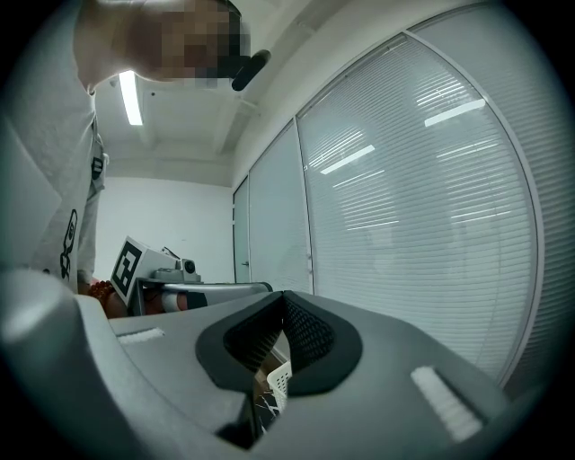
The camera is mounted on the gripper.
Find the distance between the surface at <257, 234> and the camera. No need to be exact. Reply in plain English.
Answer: Approximately 1.7m.
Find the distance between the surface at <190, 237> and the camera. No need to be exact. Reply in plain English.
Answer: Approximately 2.3m.
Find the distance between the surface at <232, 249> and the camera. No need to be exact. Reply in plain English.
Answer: Approximately 2.6m.
